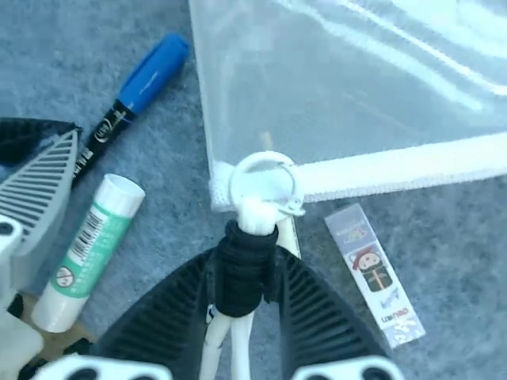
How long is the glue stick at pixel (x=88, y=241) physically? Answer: Roughly 3 inches at its longest.
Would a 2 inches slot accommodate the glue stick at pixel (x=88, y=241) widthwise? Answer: yes
